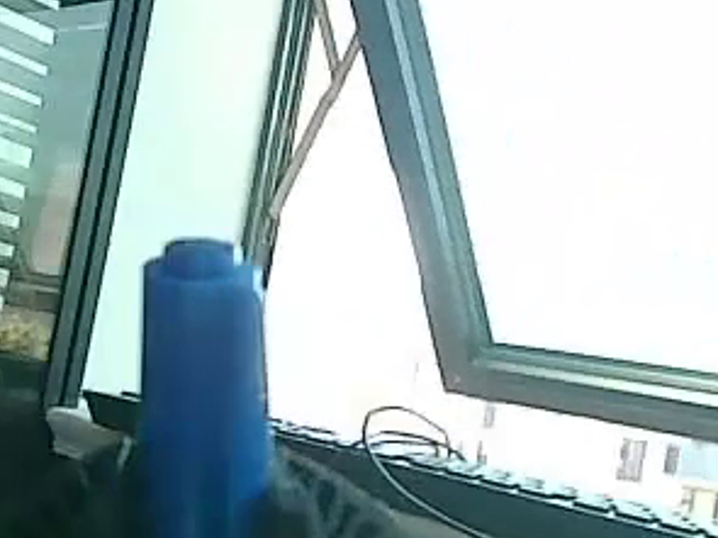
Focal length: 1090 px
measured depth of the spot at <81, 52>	31.7 inches
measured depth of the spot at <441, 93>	39.6 inches
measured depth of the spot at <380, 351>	40.4 inches
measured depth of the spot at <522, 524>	20.0 inches
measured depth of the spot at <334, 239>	38.2 inches
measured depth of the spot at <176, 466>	4.7 inches
